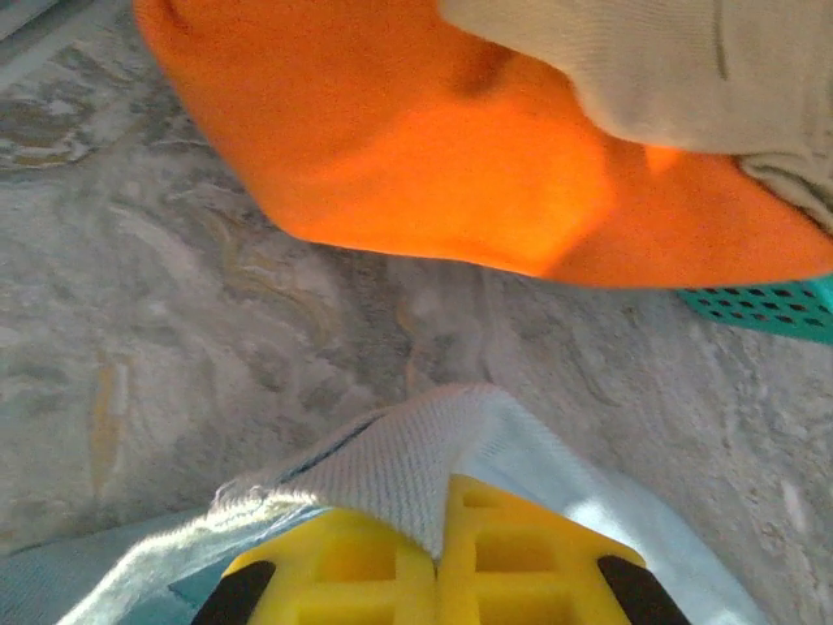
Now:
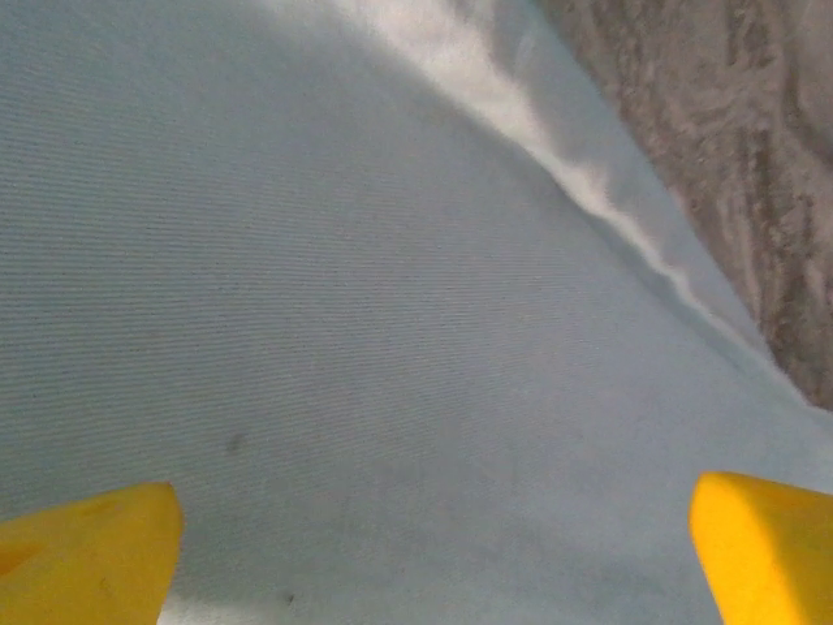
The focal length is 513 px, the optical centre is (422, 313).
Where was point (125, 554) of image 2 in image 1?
on the gripper
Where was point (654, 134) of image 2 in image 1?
[766, 441]
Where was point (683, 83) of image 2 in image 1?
[793, 400]
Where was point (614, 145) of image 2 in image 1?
[732, 452]
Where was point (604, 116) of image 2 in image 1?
[724, 431]
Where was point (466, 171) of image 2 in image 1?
[619, 478]
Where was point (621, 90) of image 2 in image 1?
[738, 410]
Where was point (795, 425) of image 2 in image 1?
out of view
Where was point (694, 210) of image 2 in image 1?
[806, 501]
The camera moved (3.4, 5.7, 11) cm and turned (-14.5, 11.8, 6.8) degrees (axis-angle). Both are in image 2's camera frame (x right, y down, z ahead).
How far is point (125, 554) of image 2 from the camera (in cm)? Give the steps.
In image 1: it moves with the camera, so can't triangulate
Depth by eye ≈ 7.8 cm
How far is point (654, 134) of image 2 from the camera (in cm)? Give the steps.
In image 1: (766, 441)
Lens distortion: small
Without the rotation = (766, 441) rotated by (14.5, -11.8, -6.8) degrees = (628, 272)
Disparity in y = 272 - 134 = 138 px
Pixels from centre = 272 - 313 = -41 px
Depth = (focal length · move down - pixels from centre · move ahead) / disparity = (513 · 5.7 - (-41) · 11) / 138 = (2924.1 - (-451)) / 138 = 3375.1 / 138 = 24.5 cm
